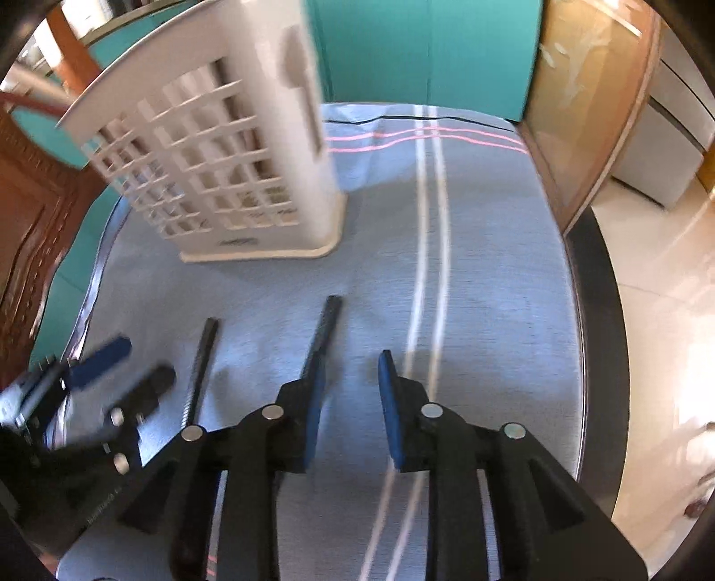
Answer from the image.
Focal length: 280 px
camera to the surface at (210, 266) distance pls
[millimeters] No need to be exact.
The depth is 195mm.
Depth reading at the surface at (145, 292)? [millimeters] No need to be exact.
I'd say 189mm.
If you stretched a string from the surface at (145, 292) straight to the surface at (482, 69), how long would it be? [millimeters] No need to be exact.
About 1254mm.
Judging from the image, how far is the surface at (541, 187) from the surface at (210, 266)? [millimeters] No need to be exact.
Straight line: 271mm.
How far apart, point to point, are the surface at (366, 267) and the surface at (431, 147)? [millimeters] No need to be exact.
Estimated: 121mm.
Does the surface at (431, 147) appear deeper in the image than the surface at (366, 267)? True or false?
True.
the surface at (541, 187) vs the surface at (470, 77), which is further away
The surface at (470, 77) sits farther back.
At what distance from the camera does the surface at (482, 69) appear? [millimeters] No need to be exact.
The surface at (482, 69) sits about 742mm away.
